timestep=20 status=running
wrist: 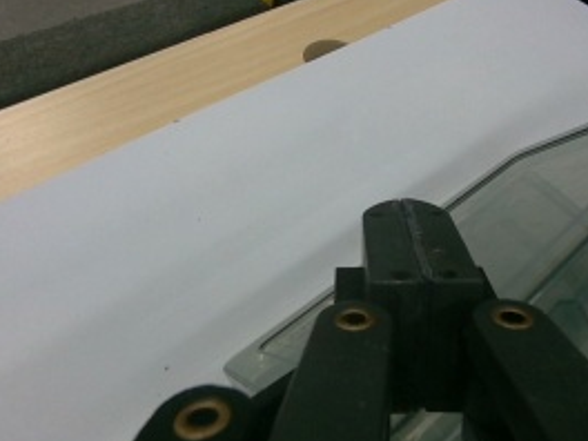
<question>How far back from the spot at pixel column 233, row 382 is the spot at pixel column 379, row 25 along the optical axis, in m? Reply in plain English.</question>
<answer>0.192 m behind.</answer>
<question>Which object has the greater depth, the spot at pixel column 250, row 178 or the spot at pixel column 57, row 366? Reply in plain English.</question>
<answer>The spot at pixel column 250, row 178 is farther.</answer>
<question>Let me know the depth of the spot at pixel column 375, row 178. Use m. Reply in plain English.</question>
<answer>The camera is 0.311 m from the spot at pixel column 375, row 178.</answer>
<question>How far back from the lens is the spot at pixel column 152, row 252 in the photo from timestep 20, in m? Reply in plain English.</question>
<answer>That's 0.280 m.</answer>
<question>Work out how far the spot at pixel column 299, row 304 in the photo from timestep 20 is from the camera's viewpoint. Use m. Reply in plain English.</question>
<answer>0.263 m.</answer>
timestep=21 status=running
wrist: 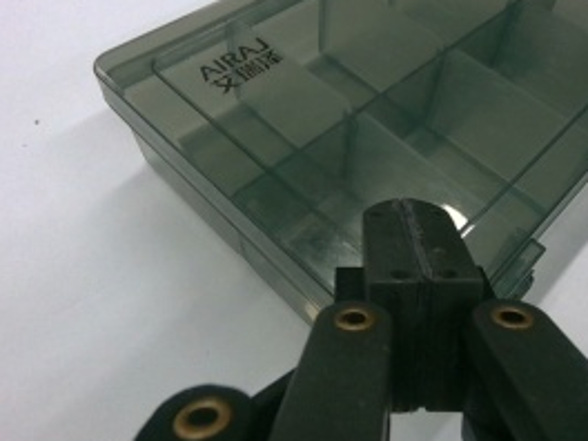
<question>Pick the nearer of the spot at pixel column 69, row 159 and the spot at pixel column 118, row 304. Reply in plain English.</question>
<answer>Closer: the spot at pixel column 118, row 304</answer>
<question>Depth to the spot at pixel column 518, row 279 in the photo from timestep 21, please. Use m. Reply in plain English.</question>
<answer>About 0.123 m from the camera.</answer>
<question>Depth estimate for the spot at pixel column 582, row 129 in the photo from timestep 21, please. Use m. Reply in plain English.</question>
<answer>About 0.141 m from the camera.</answer>
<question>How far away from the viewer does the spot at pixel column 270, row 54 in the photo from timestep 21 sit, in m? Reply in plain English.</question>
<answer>Approximately 0.163 m.</answer>
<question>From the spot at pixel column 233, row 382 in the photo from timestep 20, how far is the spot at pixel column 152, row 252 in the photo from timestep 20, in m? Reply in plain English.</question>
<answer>Best guess: 0.087 m.</answer>
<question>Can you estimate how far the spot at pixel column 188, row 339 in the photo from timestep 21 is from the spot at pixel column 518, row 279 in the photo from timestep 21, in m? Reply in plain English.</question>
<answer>~0.100 m</answer>
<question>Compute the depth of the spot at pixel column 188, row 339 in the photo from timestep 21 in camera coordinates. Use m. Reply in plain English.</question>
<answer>It's about 0.157 m away.</answer>
